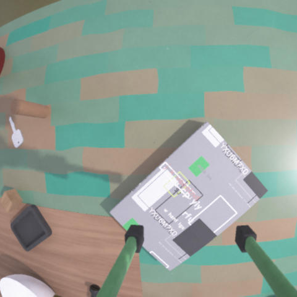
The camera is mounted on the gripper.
Query: In terms of depth, which comes first from the camera: the cylinder @ [29, 109] or the block @ [11, 200]?
Result: The cylinder.
Query: The spot at [258, 281] is how far from the camera?
Result: ~25 cm.
Query: Give me the depth of the tray @ [30, 227].
Result: ~32 cm.
Query: How far away from the viewer does the book @ [190, 197] sit?
Result: ~24 cm.
Query: Is the gap between the camera and the key @ [16, 135] smaller than 20 cm? (yes/no)
Result: No.
